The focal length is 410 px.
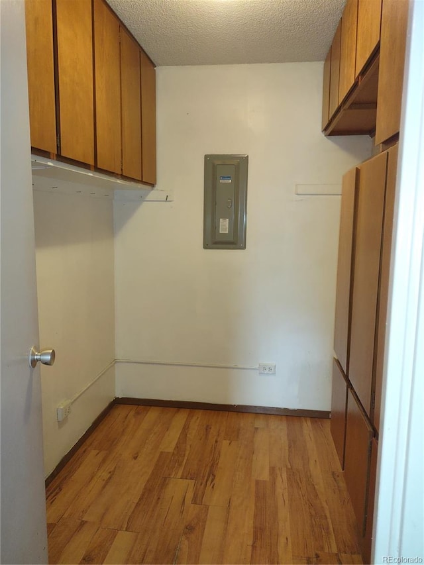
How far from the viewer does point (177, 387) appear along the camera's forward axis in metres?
3.18

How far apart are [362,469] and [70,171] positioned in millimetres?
1745

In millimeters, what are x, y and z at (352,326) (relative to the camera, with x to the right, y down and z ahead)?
(630, 200, 1845)

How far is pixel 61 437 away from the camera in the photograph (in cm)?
237

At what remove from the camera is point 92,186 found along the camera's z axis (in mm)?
2654

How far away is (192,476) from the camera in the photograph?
2.29 metres

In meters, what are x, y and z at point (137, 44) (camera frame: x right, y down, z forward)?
(-0.46, -1.46, 2.51)

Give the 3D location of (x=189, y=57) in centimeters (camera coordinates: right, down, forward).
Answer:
(-15, -149, 271)

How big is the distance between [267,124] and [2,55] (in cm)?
221

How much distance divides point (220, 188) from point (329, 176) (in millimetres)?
759

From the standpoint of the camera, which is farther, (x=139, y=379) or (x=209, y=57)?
(x=139, y=379)

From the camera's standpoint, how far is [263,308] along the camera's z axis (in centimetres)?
301

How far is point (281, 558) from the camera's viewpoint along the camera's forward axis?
1.74 metres

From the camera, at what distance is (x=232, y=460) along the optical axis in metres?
2.46

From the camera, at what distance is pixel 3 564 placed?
963 millimetres

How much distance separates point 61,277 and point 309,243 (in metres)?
1.68

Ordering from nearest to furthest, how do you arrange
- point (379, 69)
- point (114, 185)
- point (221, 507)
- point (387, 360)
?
1. point (387, 360)
2. point (379, 69)
3. point (221, 507)
4. point (114, 185)

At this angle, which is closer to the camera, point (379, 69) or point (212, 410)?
point (379, 69)

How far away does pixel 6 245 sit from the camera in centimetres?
95

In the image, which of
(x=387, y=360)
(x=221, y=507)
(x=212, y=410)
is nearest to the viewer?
(x=387, y=360)

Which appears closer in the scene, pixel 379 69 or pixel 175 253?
pixel 379 69

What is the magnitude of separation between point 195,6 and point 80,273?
63.5 inches

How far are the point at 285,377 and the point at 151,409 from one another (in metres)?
1.05
